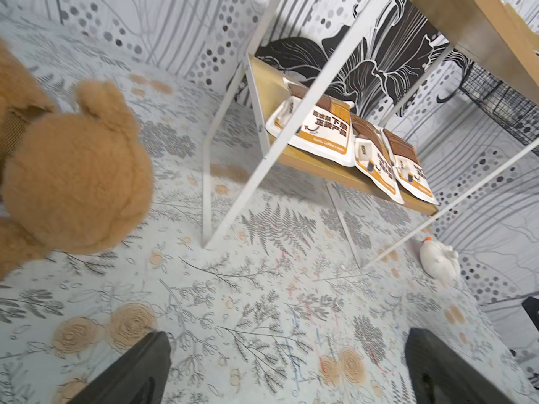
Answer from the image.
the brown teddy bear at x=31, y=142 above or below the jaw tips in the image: Above
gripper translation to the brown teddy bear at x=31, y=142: Left by 0.191 m, then up by 0.033 m, then forward by 0.129 m
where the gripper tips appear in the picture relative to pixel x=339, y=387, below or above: Above
